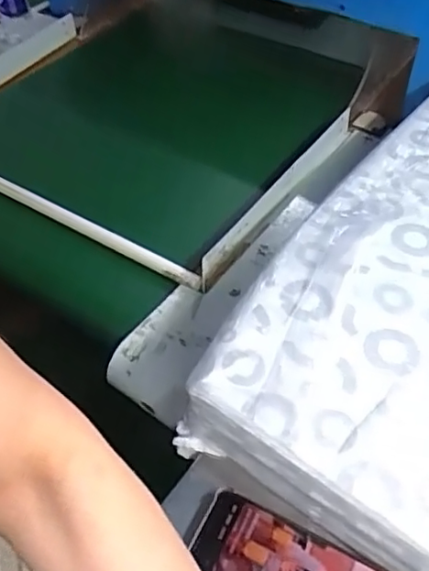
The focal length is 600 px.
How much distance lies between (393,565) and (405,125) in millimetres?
521

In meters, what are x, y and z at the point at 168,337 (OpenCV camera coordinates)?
(-0.053, 0.059, 0.694)

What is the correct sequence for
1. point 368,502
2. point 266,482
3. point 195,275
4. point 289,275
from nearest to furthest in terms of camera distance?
point 368,502, point 266,482, point 289,275, point 195,275

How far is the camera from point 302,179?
0.890 m

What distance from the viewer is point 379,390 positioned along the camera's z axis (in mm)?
504

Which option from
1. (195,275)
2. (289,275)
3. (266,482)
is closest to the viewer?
(266,482)

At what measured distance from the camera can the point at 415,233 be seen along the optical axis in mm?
619

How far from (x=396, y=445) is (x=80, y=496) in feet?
0.880

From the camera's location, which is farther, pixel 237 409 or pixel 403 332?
pixel 403 332

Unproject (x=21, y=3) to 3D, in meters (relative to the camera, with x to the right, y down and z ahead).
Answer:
(-0.375, -0.548, 1.134)

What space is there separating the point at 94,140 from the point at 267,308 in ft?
2.917

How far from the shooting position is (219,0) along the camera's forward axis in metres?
1.333

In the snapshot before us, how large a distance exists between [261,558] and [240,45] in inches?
40.26

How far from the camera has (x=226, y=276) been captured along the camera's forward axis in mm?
763

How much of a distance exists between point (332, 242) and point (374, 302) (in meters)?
0.075

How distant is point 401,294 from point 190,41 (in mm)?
909

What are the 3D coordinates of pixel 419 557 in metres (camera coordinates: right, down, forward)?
(0.142, 0.188, 0.433)

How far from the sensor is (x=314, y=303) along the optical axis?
0.561 meters

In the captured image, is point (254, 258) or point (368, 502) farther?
point (254, 258)

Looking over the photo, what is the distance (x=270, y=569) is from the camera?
0.459m

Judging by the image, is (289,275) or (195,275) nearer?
(289,275)

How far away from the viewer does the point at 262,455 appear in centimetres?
48.2

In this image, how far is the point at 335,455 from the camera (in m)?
0.469
